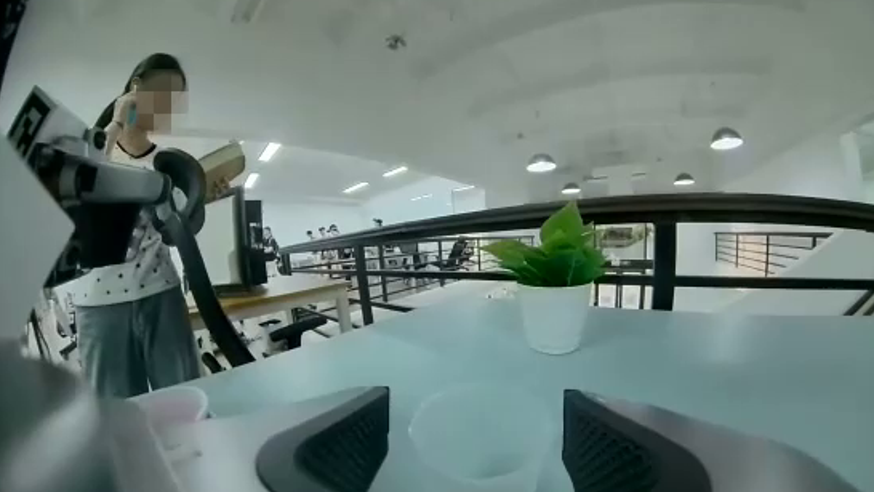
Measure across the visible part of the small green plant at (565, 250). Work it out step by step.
True size: about 12.3 cm
Edges: (516, 276), (592, 236)
Apparent size = sqrt((592 - 516)^2 + (276 - 236)^2) = 86 px
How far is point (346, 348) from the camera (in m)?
0.387
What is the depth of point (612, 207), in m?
0.610
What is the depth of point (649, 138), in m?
4.001
